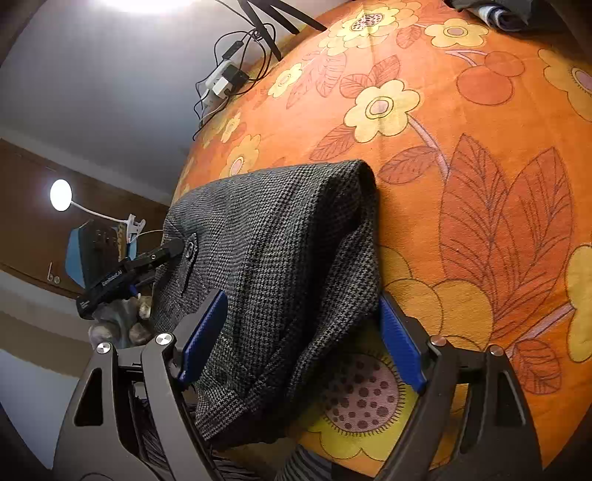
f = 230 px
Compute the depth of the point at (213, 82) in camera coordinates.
45.3 cm.
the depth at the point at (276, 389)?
10.6 cm, roughly.
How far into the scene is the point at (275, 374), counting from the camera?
Close to 10.5 cm.
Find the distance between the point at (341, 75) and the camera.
Its depth is about 19.8 cm.
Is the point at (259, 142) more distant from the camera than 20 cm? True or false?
true
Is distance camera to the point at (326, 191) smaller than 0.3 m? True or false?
true
